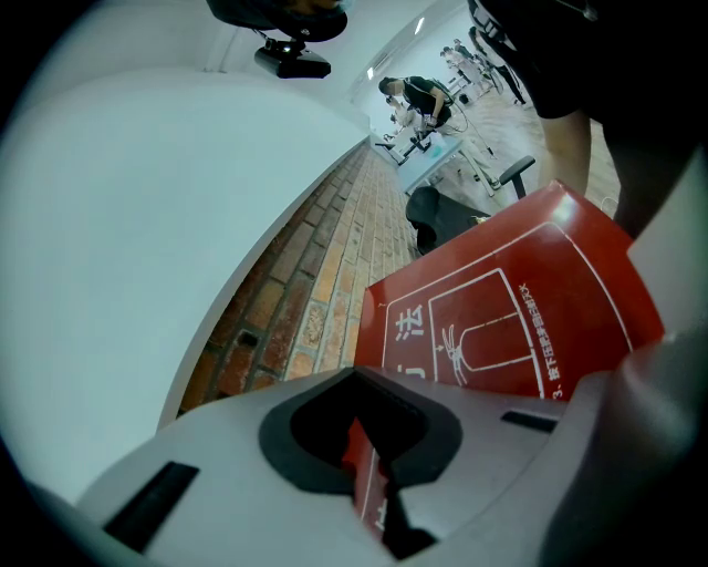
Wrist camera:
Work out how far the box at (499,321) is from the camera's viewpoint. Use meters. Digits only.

0.08

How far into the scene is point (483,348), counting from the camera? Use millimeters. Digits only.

81

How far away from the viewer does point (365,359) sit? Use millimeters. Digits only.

135

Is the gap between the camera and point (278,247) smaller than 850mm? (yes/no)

yes

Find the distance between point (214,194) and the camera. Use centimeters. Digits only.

21

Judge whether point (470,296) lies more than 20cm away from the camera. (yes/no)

no

